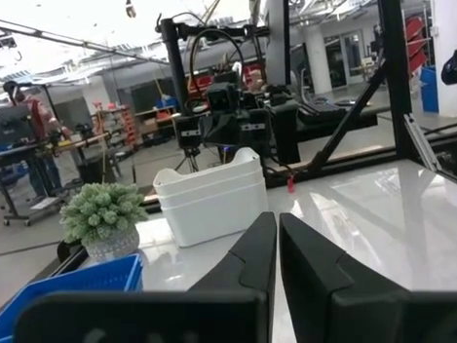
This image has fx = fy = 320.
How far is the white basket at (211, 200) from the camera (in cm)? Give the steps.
Real size ≈ 16.1 cm
Edges: (163, 211), (264, 184)
Size in the image = √((264 - 163)² + (211 - 184)²) = 105 px
Depth = focal length · real size / size in the image = 320 · 16.1 / 105 = 49.1 cm
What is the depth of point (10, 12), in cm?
340.1
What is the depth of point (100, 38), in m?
3.86
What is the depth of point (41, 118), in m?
3.68
